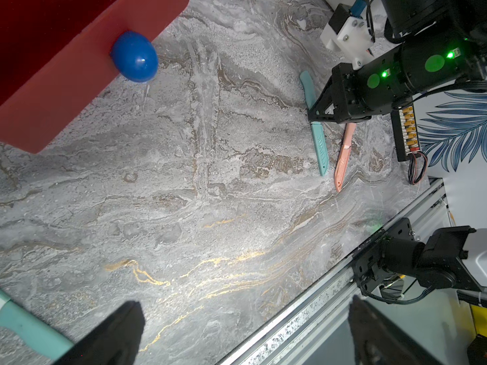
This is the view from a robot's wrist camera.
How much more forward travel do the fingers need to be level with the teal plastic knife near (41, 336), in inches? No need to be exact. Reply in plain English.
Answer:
The forward distance from the fingertips along the tool axis to the teal plastic knife near (41, 336) is 3 in.
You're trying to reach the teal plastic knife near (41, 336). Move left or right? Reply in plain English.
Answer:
From the hand's current position, the teal plastic knife near (41, 336) is to the left.
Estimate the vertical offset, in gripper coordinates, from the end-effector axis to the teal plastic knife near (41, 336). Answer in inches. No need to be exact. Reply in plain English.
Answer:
The up/down move of the end effector in its own frame that lines it up with the teal plastic knife near (41, 336) is 5 in down.
